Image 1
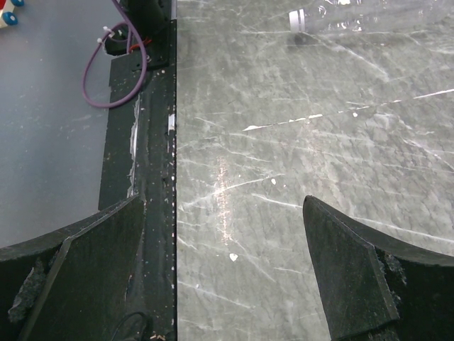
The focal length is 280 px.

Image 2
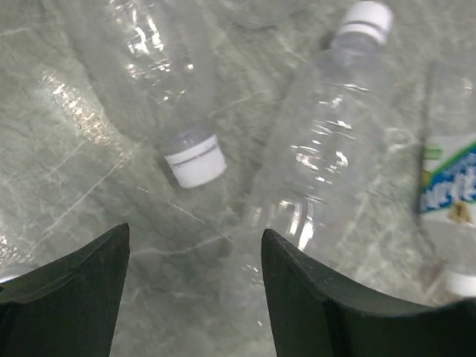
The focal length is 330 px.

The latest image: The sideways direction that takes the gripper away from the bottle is right.
